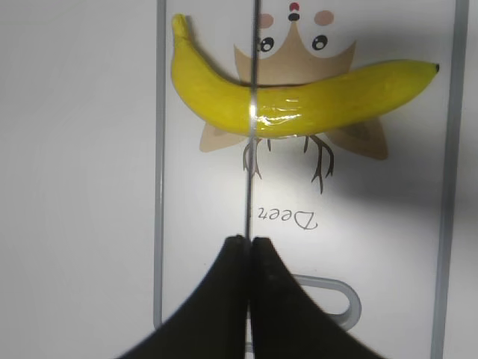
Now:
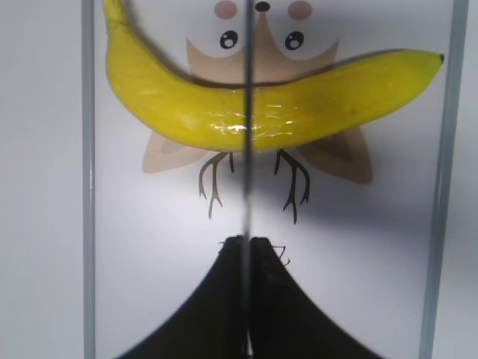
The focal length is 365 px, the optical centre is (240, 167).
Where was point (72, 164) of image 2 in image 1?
[147, 146]
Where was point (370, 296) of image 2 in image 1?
[387, 257]
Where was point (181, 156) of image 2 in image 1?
[229, 138]
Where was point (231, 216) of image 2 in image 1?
[269, 186]
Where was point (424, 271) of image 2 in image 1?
[436, 236]
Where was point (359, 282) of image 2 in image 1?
[377, 244]
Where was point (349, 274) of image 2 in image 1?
[368, 237]
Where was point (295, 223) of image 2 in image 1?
[321, 193]
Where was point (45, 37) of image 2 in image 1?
[130, 49]
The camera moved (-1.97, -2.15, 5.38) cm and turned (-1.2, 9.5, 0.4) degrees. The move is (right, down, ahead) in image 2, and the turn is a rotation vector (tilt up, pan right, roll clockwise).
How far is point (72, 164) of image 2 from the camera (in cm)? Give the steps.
In image 1: (147, 146)
Lens distortion: small
With the camera's turn undone = (147, 146) rotated by (1.2, -9.5, -0.4) degrees = (79, 138)
Parallax in y = 138 − 164 = -26 px
Pixels from centre = 138 − 167 = -29 px
Depth = (focal length × move down − pixels from centre × move ahead) ÷ parallax = (365 × (-2.15) − (-29) × 5.38) ÷ (-26) = (-784.75 − (-156.02)) ÷ (-26) = -628.73 ÷ (-26) = 24.2 cm
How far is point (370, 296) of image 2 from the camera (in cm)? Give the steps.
In image 1: (387, 257)
Lens distortion: small
With the camera's turn undone = (387, 257) rotated by (1.2, -9.5, -0.4) degrees = (321, 244)
Parallax in y = 244 − 296 = -52 px
Pixels from centre = 244 − 167 = 77 px
Depth = (focal length × move down − pixels from centre × move ahead) ÷ parallax = (365 × (-2.15) − 77 × 5.38) ÷ (-52) = (-784.75 − 414.26) ÷ (-52) = -1199.01 ÷ (-52) = 23.1 cm
